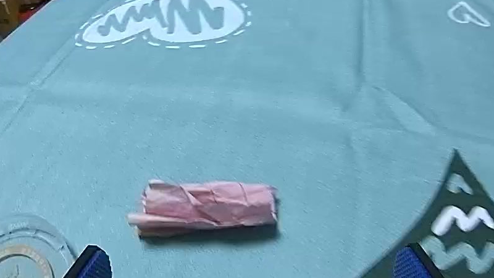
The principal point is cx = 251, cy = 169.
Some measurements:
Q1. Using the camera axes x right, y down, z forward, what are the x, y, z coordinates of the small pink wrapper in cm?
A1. -1.6, 2.3, 16.2

